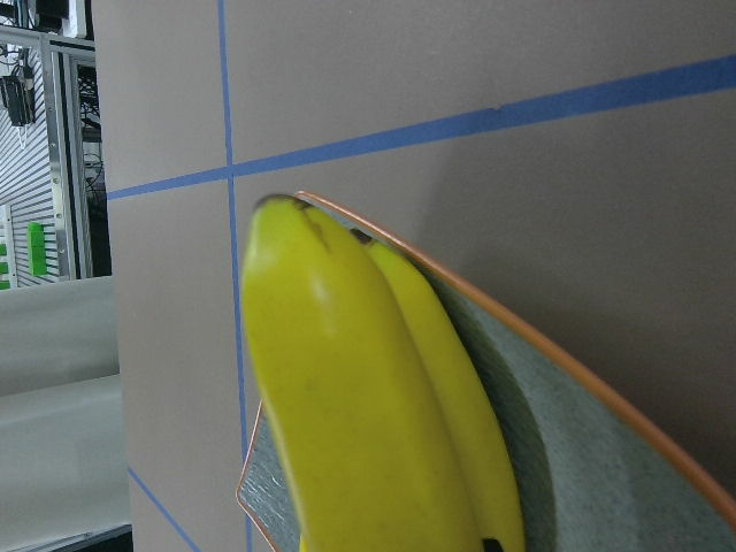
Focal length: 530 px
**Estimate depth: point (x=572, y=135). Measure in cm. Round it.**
about 21cm

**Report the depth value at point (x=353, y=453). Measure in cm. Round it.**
about 14cm

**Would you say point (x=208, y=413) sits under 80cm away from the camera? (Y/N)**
Y

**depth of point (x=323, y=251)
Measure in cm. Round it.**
about 15cm

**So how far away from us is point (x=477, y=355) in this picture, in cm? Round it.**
about 19cm

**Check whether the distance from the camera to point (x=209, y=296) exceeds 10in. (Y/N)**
Y

